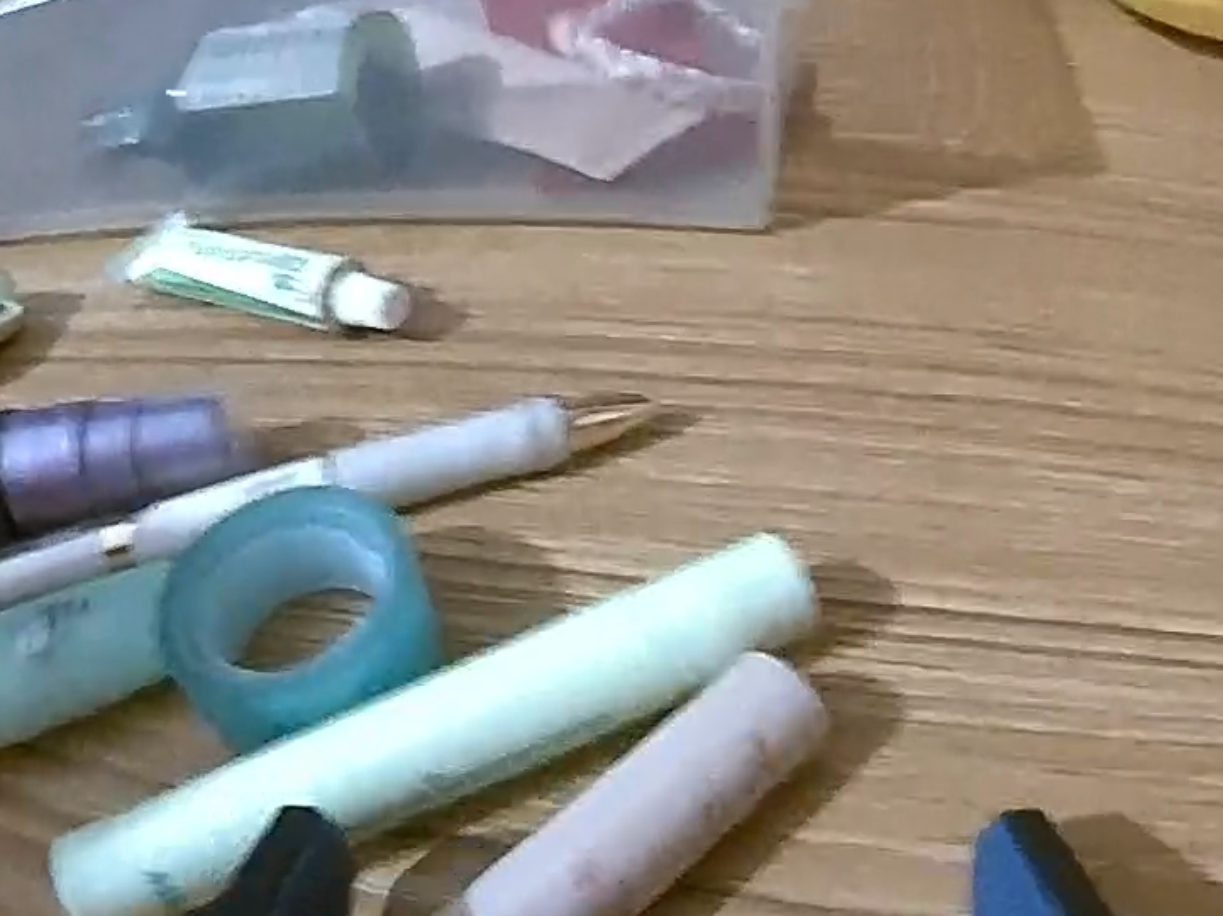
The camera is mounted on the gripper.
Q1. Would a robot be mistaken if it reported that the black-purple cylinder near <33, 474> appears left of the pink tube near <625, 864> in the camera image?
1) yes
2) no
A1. 2

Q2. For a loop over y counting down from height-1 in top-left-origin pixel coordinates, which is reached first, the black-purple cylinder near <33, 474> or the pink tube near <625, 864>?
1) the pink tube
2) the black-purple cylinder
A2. 1

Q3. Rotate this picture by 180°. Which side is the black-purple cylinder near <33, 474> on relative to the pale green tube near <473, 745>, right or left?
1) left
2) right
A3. 2

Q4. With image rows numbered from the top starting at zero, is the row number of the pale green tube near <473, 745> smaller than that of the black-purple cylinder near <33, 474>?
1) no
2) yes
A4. 1

